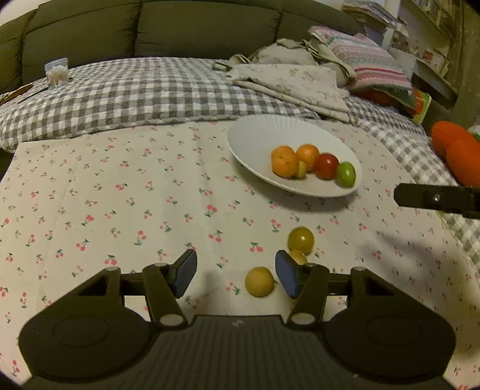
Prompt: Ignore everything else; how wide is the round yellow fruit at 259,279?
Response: The round yellow fruit at 259,279 has a width of 2.6 centimeters.

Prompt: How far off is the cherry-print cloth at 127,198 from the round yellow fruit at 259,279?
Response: The segment joining the round yellow fruit at 259,279 and the cherry-print cloth at 127,198 has a length of 18.7 centimeters.

